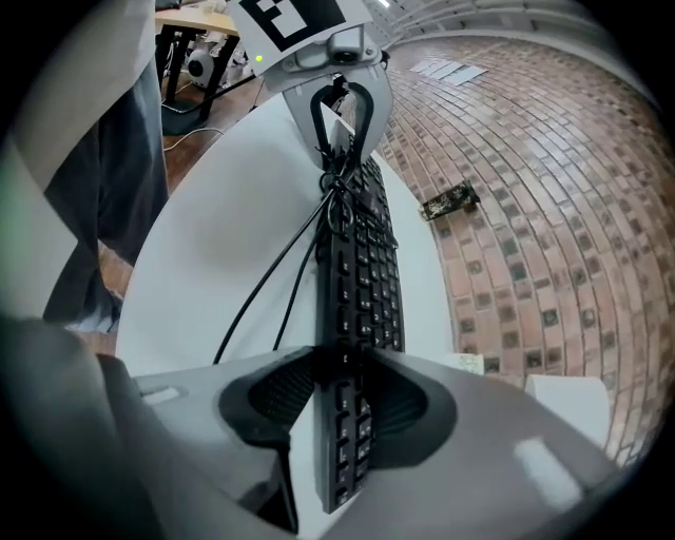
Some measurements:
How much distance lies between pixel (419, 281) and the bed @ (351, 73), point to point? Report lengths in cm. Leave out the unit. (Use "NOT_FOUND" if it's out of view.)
NOT_FOUND
What depth does the camera see pixel (266, 307) at? Report lengths in cm. Leave out the unit.
9.7
Report the depth value at the keyboard. Report lengths in cm. Leave out the unit. (Use "NOT_FOUND" if it's out of view.)
12.9
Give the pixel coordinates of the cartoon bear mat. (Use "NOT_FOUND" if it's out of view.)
NOT_FOUND
Checking: how far is pixel (238, 139) from pixel (207, 256)? Report lengths in cm. Leave out the unit.
11.8
